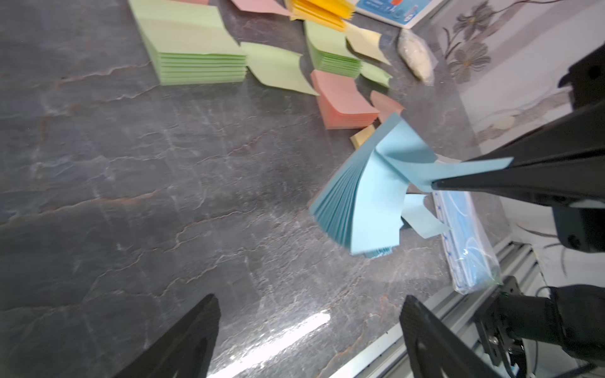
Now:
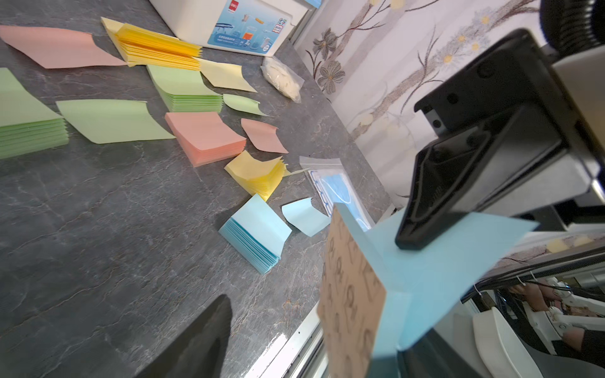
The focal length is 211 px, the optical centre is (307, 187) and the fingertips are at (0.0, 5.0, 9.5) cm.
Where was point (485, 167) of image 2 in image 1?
out of view
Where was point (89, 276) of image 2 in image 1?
[241, 202]
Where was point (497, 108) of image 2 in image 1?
out of view
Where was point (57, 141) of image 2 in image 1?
[237, 77]
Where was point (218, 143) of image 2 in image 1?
[353, 109]
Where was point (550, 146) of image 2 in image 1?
out of view
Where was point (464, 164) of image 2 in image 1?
out of view
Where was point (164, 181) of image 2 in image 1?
[302, 135]
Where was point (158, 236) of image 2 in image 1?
[291, 186]
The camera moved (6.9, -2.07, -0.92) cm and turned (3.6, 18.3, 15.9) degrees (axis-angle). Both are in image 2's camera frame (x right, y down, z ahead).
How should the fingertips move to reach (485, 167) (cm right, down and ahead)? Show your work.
Same point in image 1: out of view, so can't triangulate
Estimated depth ~ 9.3 cm
Right of the camera = (x - centre x) * depth / focal length = (485 - 307) * 9.3 / 211 = 7.8 cm
Down from the camera = (y - centre y) * depth / focal length = (167 - 187) * 9.3 / 211 = -0.9 cm
Offset = (right, down, depth) - fingertips = (7.8, -0.9, 9.3) - (0.0, 5.0, 9.5) = (7.8, -5.9, -0.2) cm
Would closing now pinch that exact spot? no
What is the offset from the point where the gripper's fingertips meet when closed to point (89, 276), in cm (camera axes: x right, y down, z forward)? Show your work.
Same point in image 1: (241, 202)
Lens distortion: small
Corrected for the turn = (241, 202) rotated by (-3.6, -18.3, -15.9) degrees = (166, 250)
Disparity in x = 166 - 89 = 77 px
Pixels from centre = 166 - 307 = -141 px
Depth = (focal length * move right - pixels from centre * move ahead) / disparity = (211 * 6.9 - (-141) * (-0.92)) / 77 = (1455.9 - 129.72) / 77 = 1326.18 / 77 = 17.2 cm
Right of the camera ~ -17.8 cm
Down from the camera ~ 6.9 cm
Offset = (right, down, depth) - fingertips = (-17.8, 6.9, 17.2) - (0.0, 5.0, 9.5) = (-17.8, 1.9, 7.7) cm
Would closing now pinch that exact spot? no
